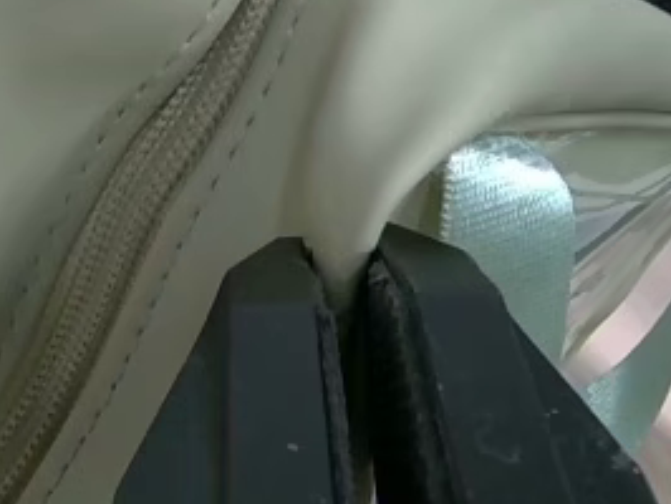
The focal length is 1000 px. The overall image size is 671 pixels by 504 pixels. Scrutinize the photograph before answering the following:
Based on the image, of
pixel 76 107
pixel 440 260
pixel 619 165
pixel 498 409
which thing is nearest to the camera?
pixel 498 409

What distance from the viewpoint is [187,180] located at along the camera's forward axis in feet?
0.358

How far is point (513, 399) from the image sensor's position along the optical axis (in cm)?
6.9

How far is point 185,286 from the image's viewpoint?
11.2cm

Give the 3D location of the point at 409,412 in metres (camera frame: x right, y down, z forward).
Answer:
(0.005, 0.011, 0.070)

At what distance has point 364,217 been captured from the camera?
9.6 cm

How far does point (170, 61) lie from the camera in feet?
0.352

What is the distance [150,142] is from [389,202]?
1.19 inches

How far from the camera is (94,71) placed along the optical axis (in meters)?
0.108

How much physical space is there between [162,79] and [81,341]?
3.2 centimetres

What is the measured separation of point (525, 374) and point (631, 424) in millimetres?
132

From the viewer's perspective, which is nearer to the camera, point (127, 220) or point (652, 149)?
point (127, 220)

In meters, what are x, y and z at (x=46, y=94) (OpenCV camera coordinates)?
(-0.032, -0.018, 0.108)

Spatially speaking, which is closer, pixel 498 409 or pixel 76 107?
pixel 498 409

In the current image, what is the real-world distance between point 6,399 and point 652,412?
13.1 centimetres

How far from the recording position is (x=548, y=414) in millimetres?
69

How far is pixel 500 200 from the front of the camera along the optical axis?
4.18 inches

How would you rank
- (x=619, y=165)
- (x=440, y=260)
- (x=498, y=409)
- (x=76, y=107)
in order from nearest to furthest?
(x=498, y=409)
(x=440, y=260)
(x=76, y=107)
(x=619, y=165)

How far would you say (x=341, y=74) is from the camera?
4.00 inches

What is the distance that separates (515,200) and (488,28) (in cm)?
1.9

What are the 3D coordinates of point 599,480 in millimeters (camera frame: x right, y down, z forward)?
(17, 14, 65)

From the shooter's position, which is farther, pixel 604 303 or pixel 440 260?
pixel 604 303

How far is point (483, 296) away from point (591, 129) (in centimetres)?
5.7
